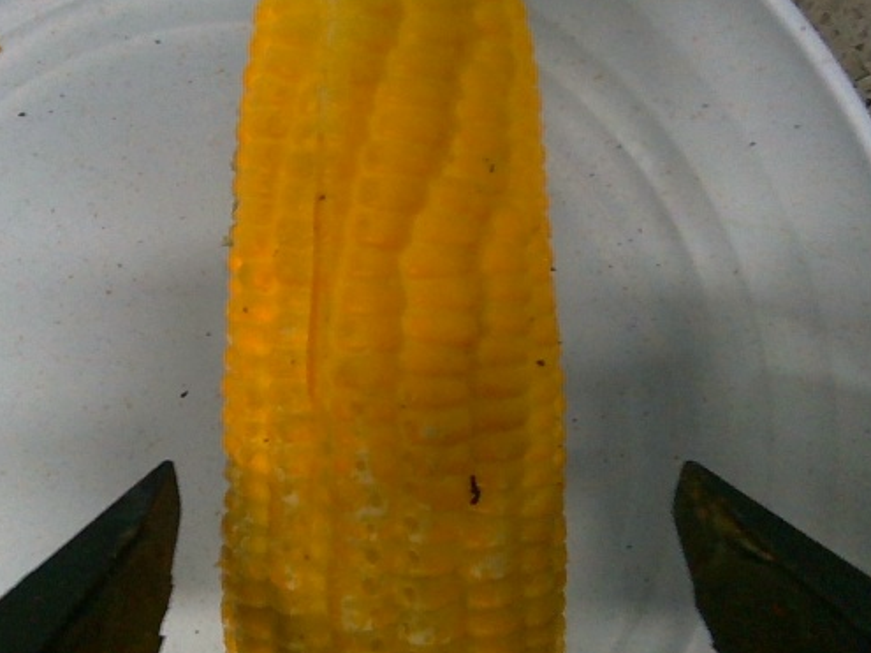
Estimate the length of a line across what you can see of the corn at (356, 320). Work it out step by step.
True span ≈ 4.2 cm
Edge pixels: (229, 322), (554, 319)
Span in the image = √((554 - 229)² + (322 - 319)²) = 325 px
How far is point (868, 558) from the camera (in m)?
0.113
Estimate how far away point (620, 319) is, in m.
0.125
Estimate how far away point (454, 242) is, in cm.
8.2
